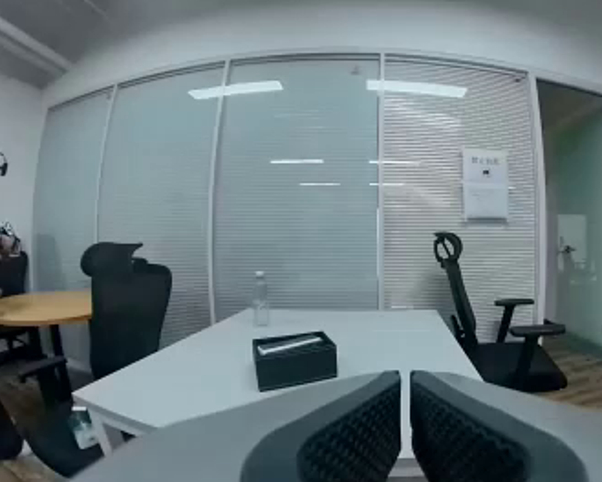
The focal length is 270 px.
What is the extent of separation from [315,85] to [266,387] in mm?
1777

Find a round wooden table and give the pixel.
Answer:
[41, 308]

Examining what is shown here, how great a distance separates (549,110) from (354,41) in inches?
61.93

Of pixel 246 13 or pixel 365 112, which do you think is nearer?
pixel 365 112

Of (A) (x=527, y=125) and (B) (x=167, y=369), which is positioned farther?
(A) (x=527, y=125)

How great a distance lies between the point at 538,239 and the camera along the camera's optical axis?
132.7cm

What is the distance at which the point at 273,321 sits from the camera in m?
1.266

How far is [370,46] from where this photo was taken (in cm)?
163.9

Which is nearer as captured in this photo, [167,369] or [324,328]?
[167,369]

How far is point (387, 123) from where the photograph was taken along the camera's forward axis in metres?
1.617

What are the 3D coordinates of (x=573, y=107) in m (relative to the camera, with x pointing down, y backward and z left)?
(-1.121, -1.322, -2.031)

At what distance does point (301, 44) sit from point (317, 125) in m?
0.676

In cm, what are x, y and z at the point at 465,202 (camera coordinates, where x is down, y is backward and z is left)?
(-24.8, -147.2, -99.3)

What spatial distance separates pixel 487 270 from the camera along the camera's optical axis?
1.435 meters

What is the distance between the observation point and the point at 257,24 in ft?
6.226

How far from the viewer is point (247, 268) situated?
1.835m

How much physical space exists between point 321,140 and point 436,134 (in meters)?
0.741

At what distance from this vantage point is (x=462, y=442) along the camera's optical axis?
0.063 meters
